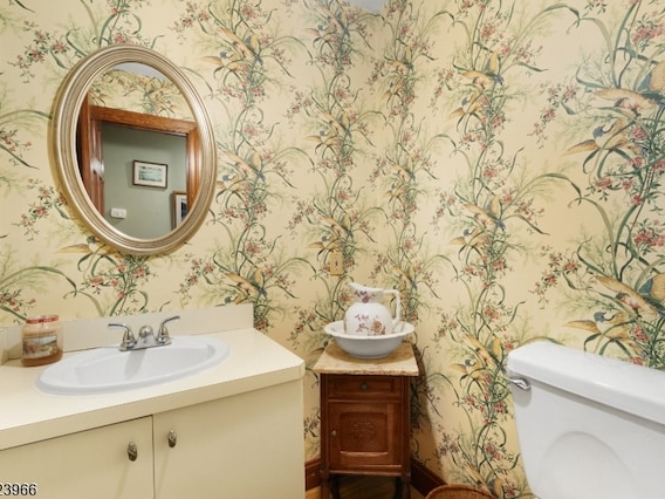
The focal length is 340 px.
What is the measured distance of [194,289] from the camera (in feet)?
4.36

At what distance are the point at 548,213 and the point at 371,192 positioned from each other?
0.86m

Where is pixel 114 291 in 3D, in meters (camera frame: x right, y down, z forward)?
(-0.76, 0.14, 1.21)

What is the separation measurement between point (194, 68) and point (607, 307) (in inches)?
61.7

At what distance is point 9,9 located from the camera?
1.08 meters

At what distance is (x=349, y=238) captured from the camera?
1648mm

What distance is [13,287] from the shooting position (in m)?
1.10

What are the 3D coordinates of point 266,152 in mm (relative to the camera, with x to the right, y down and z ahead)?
(-275, -407, 1436)

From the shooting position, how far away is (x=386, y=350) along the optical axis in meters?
1.29

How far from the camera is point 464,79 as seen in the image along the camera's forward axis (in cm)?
123

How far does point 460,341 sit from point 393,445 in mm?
465

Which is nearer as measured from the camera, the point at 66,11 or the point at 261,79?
the point at 66,11

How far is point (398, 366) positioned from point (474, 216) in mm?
614

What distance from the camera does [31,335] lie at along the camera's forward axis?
3.36 feet

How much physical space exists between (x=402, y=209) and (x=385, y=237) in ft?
0.58

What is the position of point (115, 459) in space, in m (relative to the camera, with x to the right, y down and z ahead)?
(-0.49, 0.48, 0.79)

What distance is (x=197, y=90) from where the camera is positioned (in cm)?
130

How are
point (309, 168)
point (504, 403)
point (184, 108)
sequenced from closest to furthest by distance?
point (504, 403) → point (184, 108) → point (309, 168)

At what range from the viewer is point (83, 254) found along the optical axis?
1175mm

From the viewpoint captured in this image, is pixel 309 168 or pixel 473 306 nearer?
pixel 473 306

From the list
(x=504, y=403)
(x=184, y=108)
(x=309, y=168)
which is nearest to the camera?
(x=504, y=403)

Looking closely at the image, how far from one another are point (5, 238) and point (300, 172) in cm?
101

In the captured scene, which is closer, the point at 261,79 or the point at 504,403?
the point at 504,403
